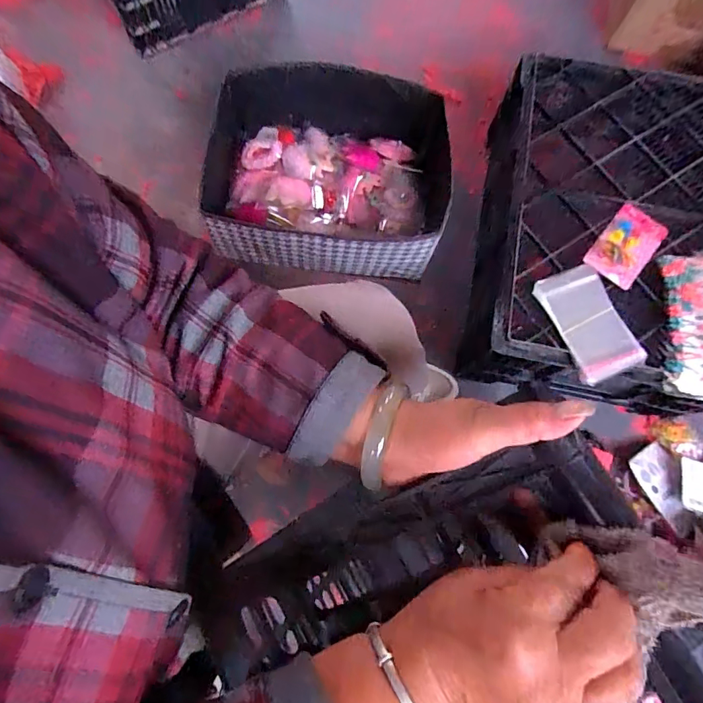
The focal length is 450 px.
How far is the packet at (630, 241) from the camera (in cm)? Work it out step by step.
Opposite edges: (648, 215), (603, 276)
Real size ~ 12.0 cm
Apparent size = sqrt((648 - 603)**2 + (276 - 215)**2) = 76 px
Depth = focal length * real size / apparent size = 450 * 12.0 / 76 = 71.1 cm
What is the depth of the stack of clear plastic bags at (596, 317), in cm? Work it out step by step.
Opposite edges: (560, 273), (618, 374)
Real size ~ 17.4 cm
Apparent size = sqrt((618 - 560)**2 + (374 - 273)**2) = 116 px
Depth = focal length * real size / apparent size = 450 * 17.4 / 116 = 67.5 cm
